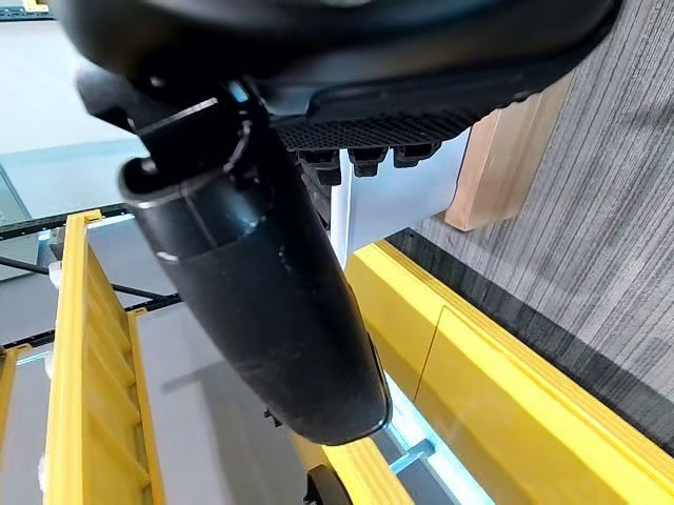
1. What is the direct line distance between point (529, 228) and point (371, 62)? Give it in centimeters. Tell me briefly.
The Euclidean distance from point (529, 228) to point (371, 62) measures 81.6 centimeters.
2. Order point (570, 152) and point (529, 228) by distance to the camera: which is closest? Tell me briefly.
Between point (570, 152) and point (529, 228), the one more in the foreground is point (570, 152).
3. Depth of point (371, 62) from the viewer? Give it in centimeters. Tell me briefly.
The distance between the lens and point (371, 62) is 5.1 centimeters.
4. Which of these two is further from the camera: point (126, 22), point (638, 319)? Tell me briefly.
Of point (126, 22) and point (638, 319), the more remote from the camera is point (638, 319).
5. what depth is point (619, 277) at
Give it in centimeters. Tell me briefly.
The range from the camera to point (619, 277) is 60.5 centimeters.
6. What's the straight distance from point (126, 22) over to point (133, 200)? Give it in centimeters. Tell me briefly.
The Euclidean distance from point (126, 22) to point (133, 200) measures 2.6 centimeters.
